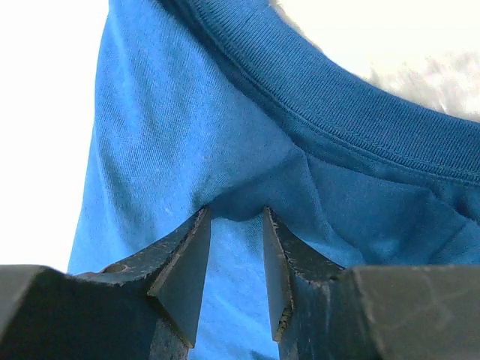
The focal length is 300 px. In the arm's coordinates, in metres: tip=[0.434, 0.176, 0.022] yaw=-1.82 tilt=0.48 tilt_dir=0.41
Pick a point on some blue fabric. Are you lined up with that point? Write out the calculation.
Blue fabric: pixel (222, 112)
Where the gripper would land: (239, 209)
Offset right in the image: about -0.007 m
Offset up in the image: about 0.051 m
Image right, in the arm's axes = (cos(yaw), sin(yaw)) = (cos(-1.82), sin(-1.82)) = (-0.247, -0.969)
Image up, in the arm's axes = (-sin(yaw), cos(yaw)) = (0.969, -0.247)
Move = offset right * image right + offset up * image up = -0.007 * (-0.247, -0.969) + 0.051 * (0.969, -0.247) = (0.051, -0.006) m
Target = tip + move = (0.434, 0.176) + (0.051, -0.006) = (0.485, 0.170) m
Length of the move = sqrt(0.051^2 + (-0.006)^2) = 0.051 m
Lined up (within 0.02 m)? 0.051 >= 0.02, so no
